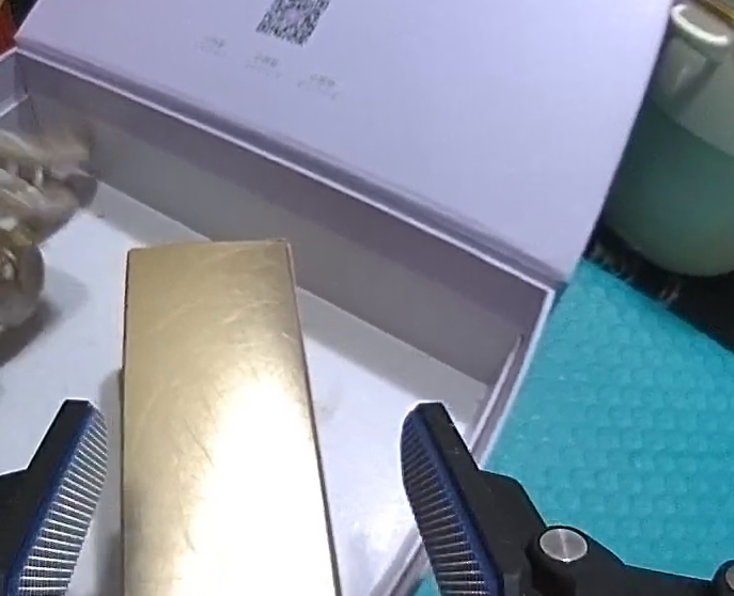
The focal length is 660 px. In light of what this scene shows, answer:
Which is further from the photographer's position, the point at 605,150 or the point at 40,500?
the point at 605,150

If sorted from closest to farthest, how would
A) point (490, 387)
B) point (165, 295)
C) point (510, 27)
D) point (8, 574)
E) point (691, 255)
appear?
point (8, 574), point (165, 295), point (510, 27), point (490, 387), point (691, 255)

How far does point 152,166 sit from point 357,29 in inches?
3.56

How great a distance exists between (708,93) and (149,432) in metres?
0.20

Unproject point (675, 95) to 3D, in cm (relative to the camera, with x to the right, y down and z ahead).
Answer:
(11.2, -6.8, 20.8)

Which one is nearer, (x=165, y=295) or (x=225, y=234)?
(x=165, y=295)

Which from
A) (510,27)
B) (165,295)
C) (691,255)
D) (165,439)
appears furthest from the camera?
(691,255)

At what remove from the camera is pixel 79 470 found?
0.10 metres

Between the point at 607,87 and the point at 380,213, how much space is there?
78 millimetres

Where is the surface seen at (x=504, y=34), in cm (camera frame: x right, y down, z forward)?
(4.4, -7.8, 18.5)

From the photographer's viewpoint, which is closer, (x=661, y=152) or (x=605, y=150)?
(x=605, y=150)

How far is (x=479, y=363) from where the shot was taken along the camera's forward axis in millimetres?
211

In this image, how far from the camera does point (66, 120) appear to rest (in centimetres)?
23.4

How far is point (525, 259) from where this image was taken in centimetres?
17.6

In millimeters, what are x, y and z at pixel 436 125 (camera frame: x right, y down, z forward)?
(21, -49, 185)

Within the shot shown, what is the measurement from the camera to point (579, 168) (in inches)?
6.94

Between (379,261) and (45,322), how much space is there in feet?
0.39

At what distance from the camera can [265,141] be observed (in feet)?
0.63

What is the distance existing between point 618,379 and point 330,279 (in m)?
0.11

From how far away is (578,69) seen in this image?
180 mm

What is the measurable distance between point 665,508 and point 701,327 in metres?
0.08

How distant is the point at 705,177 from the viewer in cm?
22.2

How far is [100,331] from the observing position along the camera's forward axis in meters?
0.21
